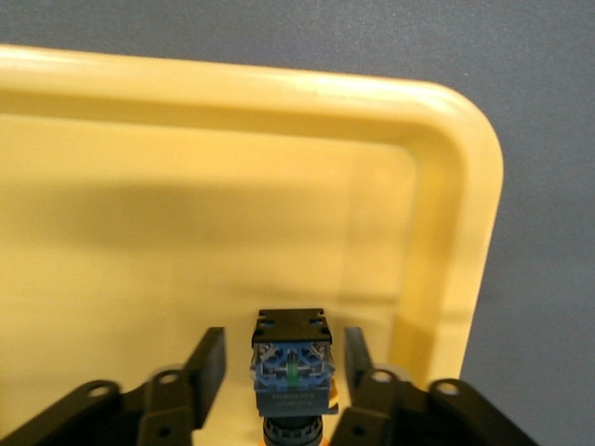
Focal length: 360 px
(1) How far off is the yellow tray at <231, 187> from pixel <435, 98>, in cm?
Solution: 9.0 centimetres
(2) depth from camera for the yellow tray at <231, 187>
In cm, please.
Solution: 15.9 centimetres
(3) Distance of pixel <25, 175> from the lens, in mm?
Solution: 154 millimetres
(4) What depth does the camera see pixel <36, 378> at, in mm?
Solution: 179 millimetres
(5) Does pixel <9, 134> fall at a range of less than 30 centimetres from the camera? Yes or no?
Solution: yes
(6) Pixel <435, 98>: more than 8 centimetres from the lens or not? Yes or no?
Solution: yes
